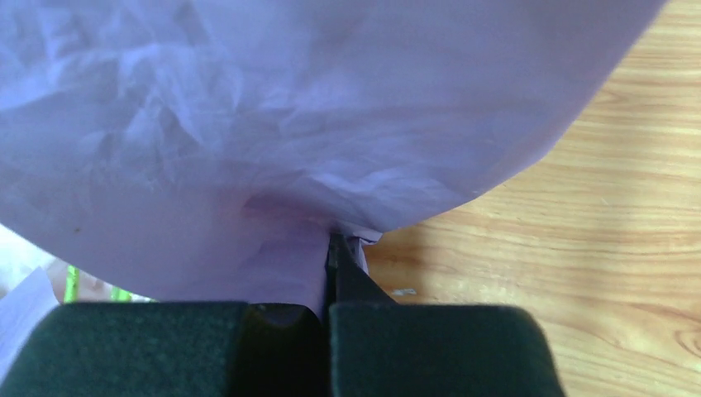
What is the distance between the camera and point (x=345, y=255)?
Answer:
From the lens, point (x=345, y=255) is about 116 mm away.
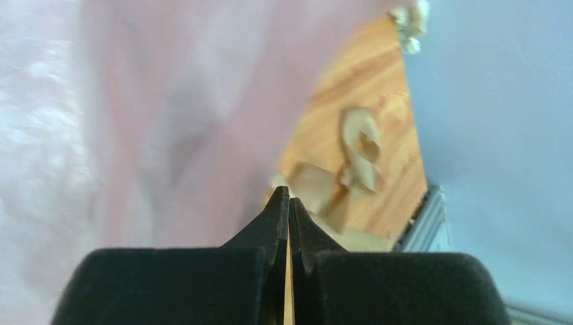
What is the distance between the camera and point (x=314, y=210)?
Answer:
From the lens, point (x=314, y=210) is about 297 mm away.
